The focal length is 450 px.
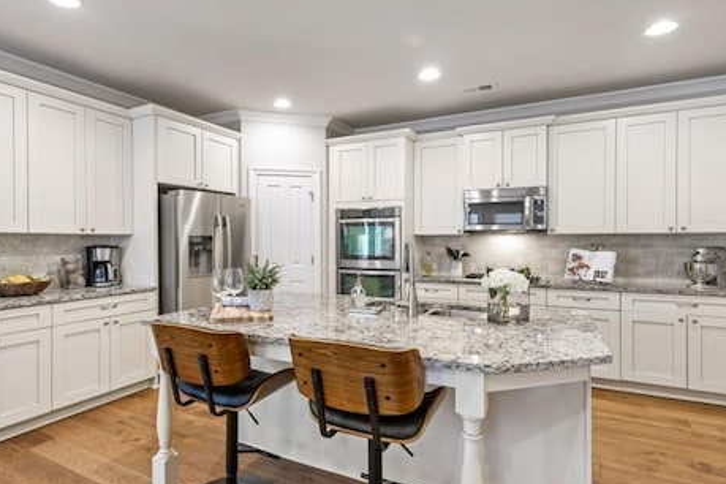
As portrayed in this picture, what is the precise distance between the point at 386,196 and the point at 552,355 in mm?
3340

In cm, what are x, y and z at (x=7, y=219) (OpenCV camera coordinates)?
(-246, -16, 293)

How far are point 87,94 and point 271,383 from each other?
327 cm

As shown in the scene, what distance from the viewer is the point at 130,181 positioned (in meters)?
3.85

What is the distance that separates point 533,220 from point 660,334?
135 cm

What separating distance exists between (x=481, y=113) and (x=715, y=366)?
3020mm

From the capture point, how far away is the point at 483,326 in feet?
7.03

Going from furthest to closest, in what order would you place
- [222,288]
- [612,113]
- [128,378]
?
[612,113]
[128,378]
[222,288]

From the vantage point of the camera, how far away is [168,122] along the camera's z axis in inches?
153

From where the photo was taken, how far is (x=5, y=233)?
3000 millimetres

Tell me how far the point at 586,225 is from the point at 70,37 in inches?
173

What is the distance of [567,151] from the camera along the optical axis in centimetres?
441

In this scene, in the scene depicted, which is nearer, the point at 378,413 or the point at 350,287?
the point at 378,413

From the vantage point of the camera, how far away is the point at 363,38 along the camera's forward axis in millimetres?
3113

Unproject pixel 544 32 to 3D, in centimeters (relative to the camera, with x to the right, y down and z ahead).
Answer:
(118, -138, 312)

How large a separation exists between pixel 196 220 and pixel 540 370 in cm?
317

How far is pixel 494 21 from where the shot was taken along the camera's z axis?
9.62 feet

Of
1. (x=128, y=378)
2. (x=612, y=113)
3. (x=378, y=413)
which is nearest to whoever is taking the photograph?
(x=378, y=413)

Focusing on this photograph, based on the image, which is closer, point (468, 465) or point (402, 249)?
point (468, 465)

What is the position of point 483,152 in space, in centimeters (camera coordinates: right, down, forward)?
(118, -90, 468)

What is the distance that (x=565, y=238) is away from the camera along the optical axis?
15.4 ft

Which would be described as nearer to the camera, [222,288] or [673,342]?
[222,288]

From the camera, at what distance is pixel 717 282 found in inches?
162
